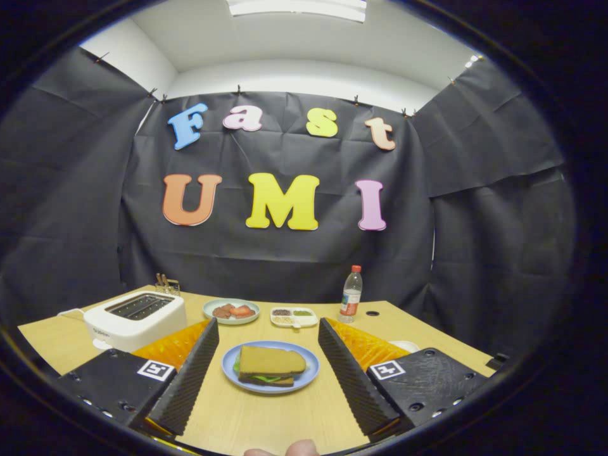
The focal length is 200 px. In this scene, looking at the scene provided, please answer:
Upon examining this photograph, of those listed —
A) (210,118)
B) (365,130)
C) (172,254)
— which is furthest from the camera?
(365,130)

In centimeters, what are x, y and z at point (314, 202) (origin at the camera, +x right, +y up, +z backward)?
(5.5, 15.1, -104.3)

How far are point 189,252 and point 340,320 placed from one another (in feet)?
2.497

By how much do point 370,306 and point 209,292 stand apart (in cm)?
75.8

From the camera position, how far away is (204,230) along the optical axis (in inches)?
35.70

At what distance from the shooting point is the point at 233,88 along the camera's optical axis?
98.1cm

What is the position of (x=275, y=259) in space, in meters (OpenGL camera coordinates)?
(-0.137, -0.177, -0.967)

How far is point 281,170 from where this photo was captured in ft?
3.356

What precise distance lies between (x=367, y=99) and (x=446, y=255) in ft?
4.235

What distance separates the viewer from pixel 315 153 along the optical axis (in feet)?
3.493

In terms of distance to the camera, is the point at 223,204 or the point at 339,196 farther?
the point at 339,196

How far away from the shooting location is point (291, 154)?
1038 millimetres

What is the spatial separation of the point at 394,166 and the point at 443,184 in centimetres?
33.3

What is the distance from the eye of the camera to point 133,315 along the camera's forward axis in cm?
20.2

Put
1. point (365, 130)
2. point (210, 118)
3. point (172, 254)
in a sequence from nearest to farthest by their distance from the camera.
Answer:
point (172, 254) → point (210, 118) → point (365, 130)

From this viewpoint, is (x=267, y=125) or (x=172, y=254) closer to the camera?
(x=172, y=254)

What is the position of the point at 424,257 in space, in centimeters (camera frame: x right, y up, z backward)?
(75.3, -19.9, -108.5)

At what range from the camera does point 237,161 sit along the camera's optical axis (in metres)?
0.980

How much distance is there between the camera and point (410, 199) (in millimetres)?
1109

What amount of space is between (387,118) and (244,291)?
153.4cm

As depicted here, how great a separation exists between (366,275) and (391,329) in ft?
1.757

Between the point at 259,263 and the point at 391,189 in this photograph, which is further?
the point at 391,189

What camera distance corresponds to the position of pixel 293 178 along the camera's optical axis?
3.390 ft
